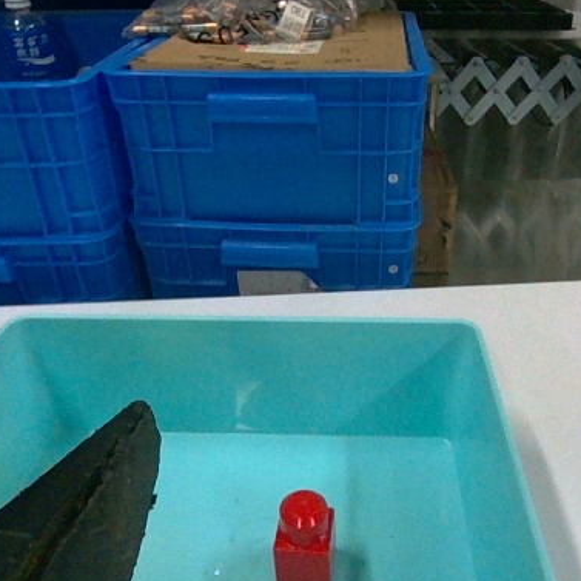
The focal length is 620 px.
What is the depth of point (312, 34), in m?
0.78
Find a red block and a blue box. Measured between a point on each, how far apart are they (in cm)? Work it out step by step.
Red block: pixel (305, 541), depth ≈ 32.6 cm
Blue box: pixel (495, 407), depth ≈ 33.1 cm
Gap in the image plane ≈ 12.3 cm
Depth gap = 33.1 - 32.6 = 0.5 cm
Straight-line distance = √(gap in the image plane² + depth gap²) = √(12.3² + 0.5²) = 12.3 cm
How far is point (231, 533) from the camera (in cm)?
37.8
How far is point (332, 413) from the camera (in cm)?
43.6
